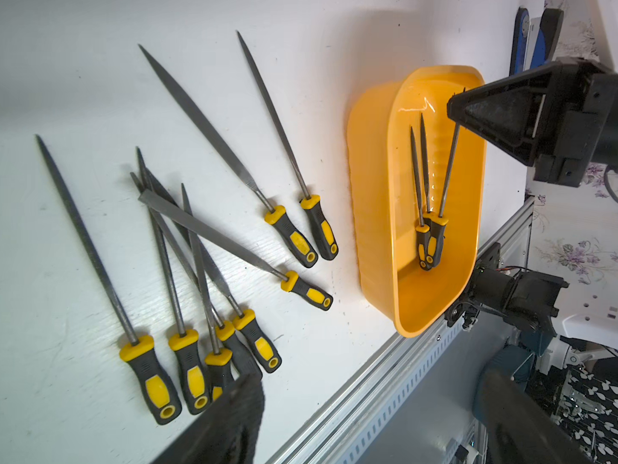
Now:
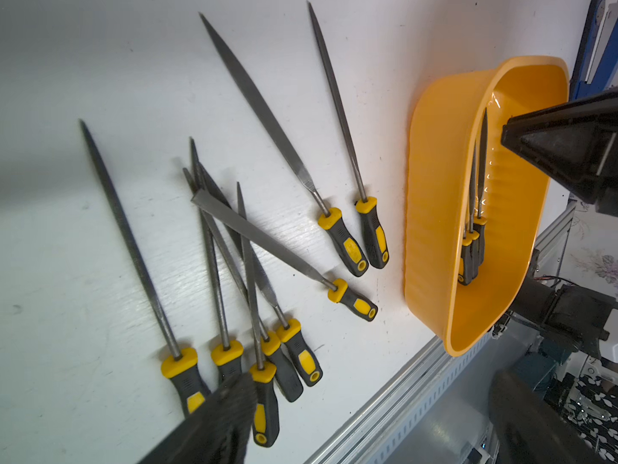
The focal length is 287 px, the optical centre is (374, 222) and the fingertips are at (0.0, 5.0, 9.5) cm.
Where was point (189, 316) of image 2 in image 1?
[145, 306]
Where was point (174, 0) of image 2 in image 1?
[115, 35]
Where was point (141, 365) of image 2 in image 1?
[101, 351]
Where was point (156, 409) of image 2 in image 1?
[118, 394]
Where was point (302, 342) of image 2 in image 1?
[258, 330]
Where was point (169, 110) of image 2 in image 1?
[116, 125]
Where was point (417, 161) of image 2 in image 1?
[355, 161]
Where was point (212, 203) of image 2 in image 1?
[159, 201]
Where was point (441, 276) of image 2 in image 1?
[383, 260]
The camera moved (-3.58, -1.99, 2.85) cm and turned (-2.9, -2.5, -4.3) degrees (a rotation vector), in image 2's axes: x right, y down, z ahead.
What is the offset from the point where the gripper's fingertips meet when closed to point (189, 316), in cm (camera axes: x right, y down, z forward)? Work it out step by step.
In image 1: (145, 306)
Lens distortion: small
With the camera's turn undone = (145, 306) rotated by (2.9, 2.5, 4.3) degrees = (162, 272)
Parallax in y = 272 − 316 = -44 px
Pixels from centre = 272 − 222 = 50 px
Depth = (focal length × move down − pixels from centre × move ahead) / parallax = (287 × (-1.99) − 50 × 2.85) / (-44) = (-571.13 − 142.5) / (-44) = -713.63 / (-44) = 16.2 cm
Right of the camera ≈ -10.5 cm
Down from the camera ≈ 5.0 cm
From the fingertips = (right, down, depth) − fingertips = (-10.5, 5.0, 16.2) − (0.0, 5.0, 9.5) = (-10.5, 0.0, 6.7) cm
Would closing now pinch that exact spot? no
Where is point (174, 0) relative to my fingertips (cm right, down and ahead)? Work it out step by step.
In image 1: (115, 35)
Lens distortion: small
With the camera's turn undone = (115, 35) rotated by (2.9, 2.5, 4.3) degrees = (143, 2)
Parallax in x = 143 − 174 = -31 px
Pixels from centre = 143 − 374 = -231 px
Depth = (focal length × move right − pixels from centre × move ahead) / parallax = (287 × (-3.58) − (-231) × 2.85) / (-31) = (-1027.46 − (-658.35)) / (-31) = -369.11 / (-31) = 11.9 cm
Right of the camera ≈ -8.3 cm
Down from the camera ≈ -8.6 cm
From the fingertips = (right, down, depth) − fingertips = (-8.3, -8.6, 11.9) − (0.0, 5.0, 9.5) = (-8.3, -13.6, 2.4) cm
Would closing now pinch that exact spot? no
